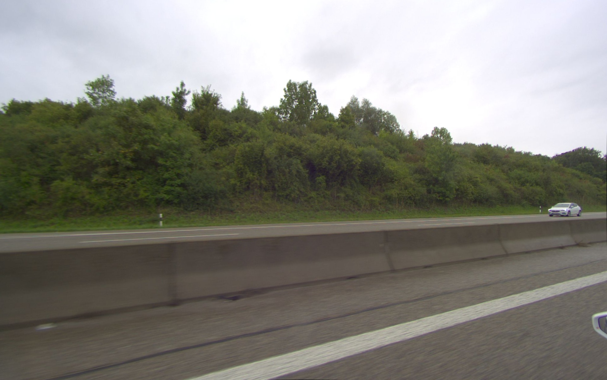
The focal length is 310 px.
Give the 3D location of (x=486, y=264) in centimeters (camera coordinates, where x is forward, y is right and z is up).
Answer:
(684, 397, -152)

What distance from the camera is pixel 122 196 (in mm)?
24989

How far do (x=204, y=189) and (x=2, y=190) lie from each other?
13.7 metres

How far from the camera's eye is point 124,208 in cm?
2486

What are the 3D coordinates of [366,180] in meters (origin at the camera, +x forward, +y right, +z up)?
(38.71, 7.50, 1.38)

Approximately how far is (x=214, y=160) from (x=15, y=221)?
15626 mm

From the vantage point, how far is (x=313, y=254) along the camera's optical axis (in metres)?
5.46

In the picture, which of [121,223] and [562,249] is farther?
[121,223]

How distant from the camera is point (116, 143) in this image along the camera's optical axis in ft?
82.4

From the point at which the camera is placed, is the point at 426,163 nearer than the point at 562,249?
No

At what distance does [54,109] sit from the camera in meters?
32.5

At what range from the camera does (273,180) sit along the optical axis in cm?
3192

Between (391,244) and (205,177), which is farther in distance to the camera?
(205,177)

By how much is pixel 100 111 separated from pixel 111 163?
16097 mm

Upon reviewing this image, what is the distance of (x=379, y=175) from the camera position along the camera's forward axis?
40.8 meters

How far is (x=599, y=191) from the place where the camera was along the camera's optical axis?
67904 mm

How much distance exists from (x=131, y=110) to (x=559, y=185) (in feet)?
231

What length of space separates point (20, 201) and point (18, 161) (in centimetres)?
445

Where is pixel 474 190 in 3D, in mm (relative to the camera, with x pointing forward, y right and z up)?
(44885, 24274, 255)

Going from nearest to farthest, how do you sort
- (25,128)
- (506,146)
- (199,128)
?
(25,128) < (199,128) < (506,146)

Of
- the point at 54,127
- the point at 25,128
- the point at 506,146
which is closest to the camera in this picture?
the point at 25,128

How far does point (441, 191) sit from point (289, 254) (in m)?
39.9

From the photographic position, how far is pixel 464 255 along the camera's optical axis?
7365 mm
